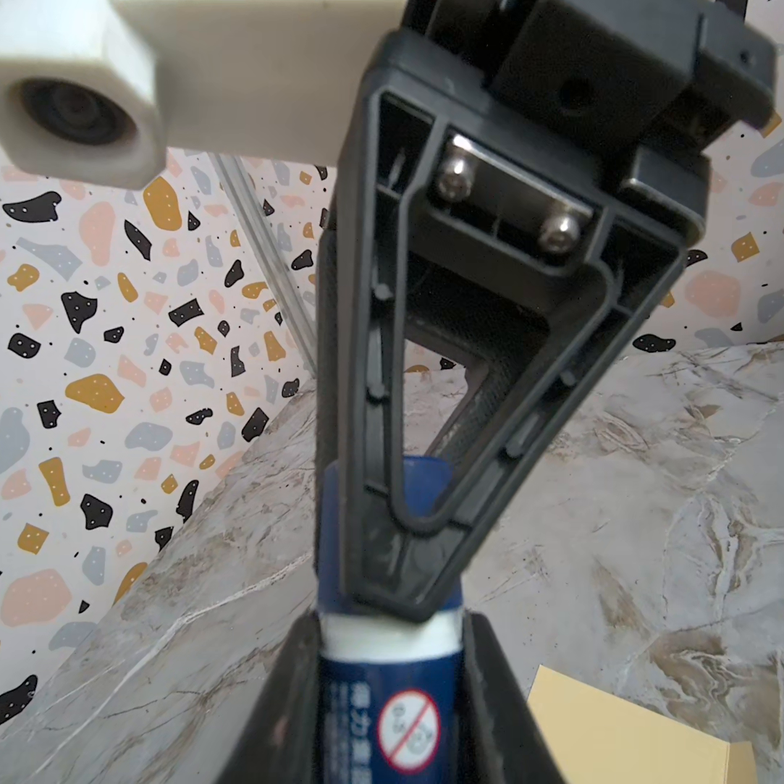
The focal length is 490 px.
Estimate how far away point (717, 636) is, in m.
0.314
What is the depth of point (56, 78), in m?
0.087
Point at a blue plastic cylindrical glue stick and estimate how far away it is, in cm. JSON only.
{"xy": [390, 662], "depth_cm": 7.4}
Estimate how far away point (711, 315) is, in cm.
59.6
